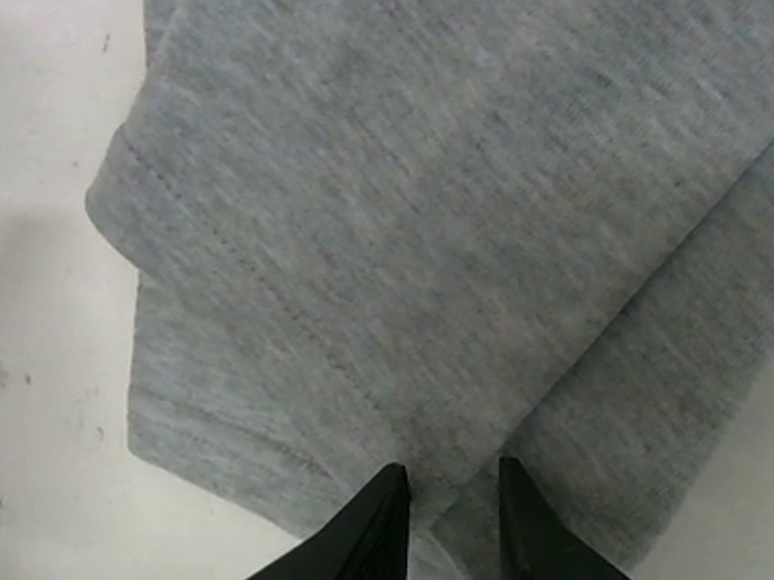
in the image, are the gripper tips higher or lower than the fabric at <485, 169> lower
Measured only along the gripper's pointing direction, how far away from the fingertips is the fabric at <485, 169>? around 3.7 cm
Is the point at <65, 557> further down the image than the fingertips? yes
